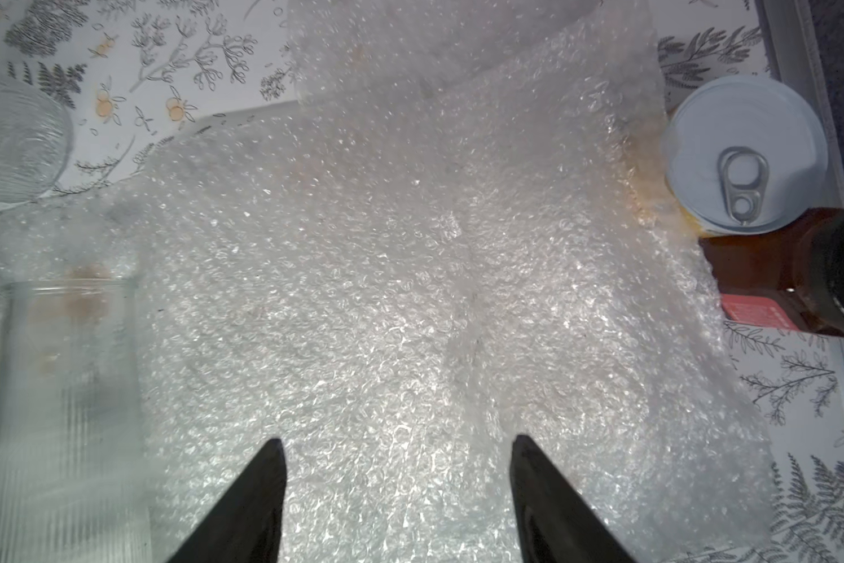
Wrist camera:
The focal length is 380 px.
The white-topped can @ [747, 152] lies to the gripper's right.
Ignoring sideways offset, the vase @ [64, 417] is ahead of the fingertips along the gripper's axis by 12.4 cm.
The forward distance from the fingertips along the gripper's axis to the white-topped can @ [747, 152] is 12.4 cm.
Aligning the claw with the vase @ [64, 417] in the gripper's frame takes 23.5 cm to the left and 13.5 cm down.
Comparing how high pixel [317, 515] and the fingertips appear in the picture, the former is lower.
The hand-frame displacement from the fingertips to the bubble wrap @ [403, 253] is 0.5 cm to the right, 2.4 cm down and 14.7 cm forward.
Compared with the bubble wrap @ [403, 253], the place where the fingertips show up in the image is lower.
